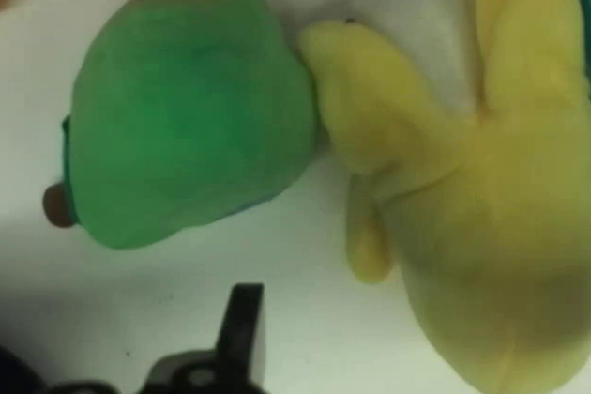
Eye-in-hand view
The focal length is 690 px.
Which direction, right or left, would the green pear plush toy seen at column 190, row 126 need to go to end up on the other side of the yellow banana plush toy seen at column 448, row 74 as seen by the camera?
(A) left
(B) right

(B) right

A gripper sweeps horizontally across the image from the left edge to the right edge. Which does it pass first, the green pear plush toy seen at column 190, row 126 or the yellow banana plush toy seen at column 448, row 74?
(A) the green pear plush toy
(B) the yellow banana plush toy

(A) the green pear plush toy

